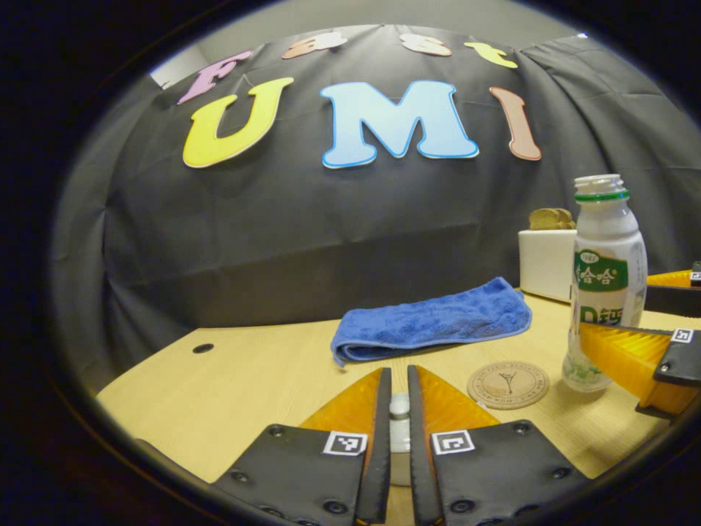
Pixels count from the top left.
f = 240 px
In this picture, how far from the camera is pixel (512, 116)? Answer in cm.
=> 45.2 cm
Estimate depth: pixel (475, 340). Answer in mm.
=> 320 mm
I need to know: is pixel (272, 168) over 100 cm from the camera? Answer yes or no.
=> no
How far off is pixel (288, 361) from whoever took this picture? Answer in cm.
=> 37.8 cm
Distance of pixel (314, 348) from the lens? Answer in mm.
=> 428 mm
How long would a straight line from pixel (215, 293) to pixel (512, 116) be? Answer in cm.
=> 104.4 cm
